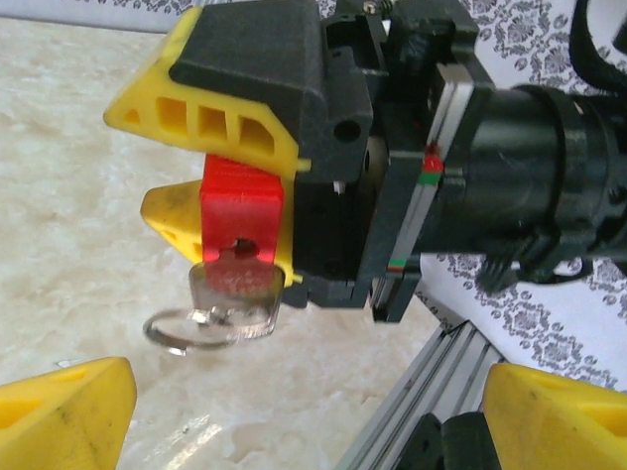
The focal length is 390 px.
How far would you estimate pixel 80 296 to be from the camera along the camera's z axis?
0.345 meters

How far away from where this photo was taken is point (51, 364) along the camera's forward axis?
300 millimetres

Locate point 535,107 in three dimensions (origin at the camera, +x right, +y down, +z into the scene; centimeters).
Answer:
(6.5, -3.7, 11.4)

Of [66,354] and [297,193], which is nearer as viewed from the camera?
[297,193]

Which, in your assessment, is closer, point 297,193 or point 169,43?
point 169,43

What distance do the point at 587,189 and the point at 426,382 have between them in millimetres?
445

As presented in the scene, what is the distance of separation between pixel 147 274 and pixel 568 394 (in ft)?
1.270

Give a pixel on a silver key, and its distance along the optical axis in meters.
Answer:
(236, 291), 0.094 meters

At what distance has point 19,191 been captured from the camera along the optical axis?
37.8cm

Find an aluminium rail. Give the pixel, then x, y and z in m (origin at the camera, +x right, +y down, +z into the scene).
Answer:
(423, 395), at (0.136, 0.199, 0.484)

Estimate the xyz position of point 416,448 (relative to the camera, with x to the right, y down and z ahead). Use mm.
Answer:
(111, 232, 420)

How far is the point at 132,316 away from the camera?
1.176 ft

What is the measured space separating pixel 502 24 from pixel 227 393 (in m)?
0.533

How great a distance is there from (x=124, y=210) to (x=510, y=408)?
1.414 ft

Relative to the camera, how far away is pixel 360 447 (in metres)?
0.394

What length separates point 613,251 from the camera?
0.405 feet

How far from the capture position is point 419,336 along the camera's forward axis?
54.7 cm

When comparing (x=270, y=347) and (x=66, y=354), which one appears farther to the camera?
(x=270, y=347)

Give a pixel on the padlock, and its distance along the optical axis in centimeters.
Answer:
[241,207], 9.6 centimeters

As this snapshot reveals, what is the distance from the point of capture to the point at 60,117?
464 mm
